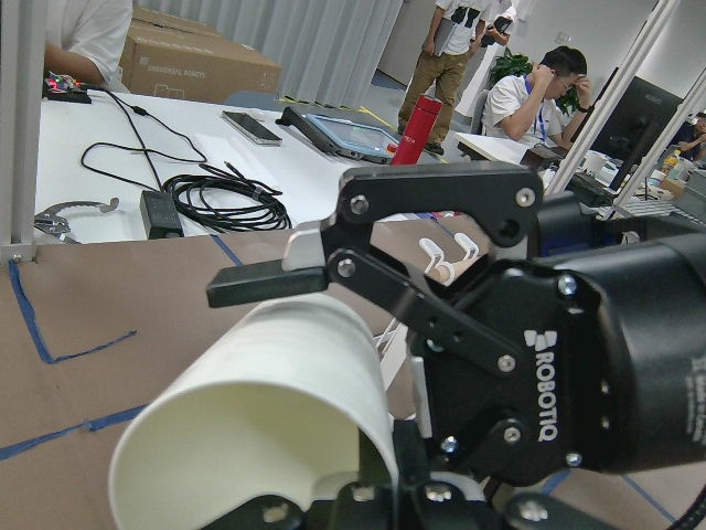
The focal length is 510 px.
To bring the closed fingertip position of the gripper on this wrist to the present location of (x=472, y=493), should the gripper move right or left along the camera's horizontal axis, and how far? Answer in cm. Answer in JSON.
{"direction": "right", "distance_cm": 2.0}

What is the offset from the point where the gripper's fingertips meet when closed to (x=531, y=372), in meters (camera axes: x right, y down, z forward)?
(0.043, -0.024, 0.003)

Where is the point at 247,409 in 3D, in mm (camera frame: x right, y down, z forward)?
(-40, 52, 188)

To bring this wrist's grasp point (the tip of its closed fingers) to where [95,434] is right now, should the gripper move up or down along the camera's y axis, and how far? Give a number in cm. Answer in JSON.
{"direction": "down", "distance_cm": 7.0}

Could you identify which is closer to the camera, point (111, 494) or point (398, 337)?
point (111, 494)

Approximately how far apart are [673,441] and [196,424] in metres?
0.145

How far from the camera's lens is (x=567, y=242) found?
0.237 meters

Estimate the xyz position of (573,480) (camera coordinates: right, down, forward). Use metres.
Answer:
(0.231, 0.227, 0.543)

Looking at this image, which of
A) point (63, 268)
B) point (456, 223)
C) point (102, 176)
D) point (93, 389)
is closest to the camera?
point (93, 389)

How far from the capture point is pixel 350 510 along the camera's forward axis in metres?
0.107

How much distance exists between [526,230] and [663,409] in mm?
62

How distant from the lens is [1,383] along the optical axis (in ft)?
1.297

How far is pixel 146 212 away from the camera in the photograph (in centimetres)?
76.3

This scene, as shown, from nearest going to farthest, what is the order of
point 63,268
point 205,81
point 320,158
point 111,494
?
point 111,494, point 63,268, point 320,158, point 205,81

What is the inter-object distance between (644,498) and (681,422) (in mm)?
518

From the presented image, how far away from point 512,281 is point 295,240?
0.222ft

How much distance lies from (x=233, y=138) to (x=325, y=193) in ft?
0.826

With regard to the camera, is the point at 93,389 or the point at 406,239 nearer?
the point at 93,389

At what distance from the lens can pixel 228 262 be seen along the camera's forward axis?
641 mm

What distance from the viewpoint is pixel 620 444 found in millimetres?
150

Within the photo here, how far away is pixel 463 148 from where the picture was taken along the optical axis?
2.234m

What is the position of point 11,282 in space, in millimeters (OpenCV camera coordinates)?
(-323, 14, 478)

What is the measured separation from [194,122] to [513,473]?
117.1 centimetres

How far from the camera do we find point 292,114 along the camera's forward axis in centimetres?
139.6

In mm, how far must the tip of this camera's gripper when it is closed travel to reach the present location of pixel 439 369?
29

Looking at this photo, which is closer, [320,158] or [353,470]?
[353,470]

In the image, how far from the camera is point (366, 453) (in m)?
0.135
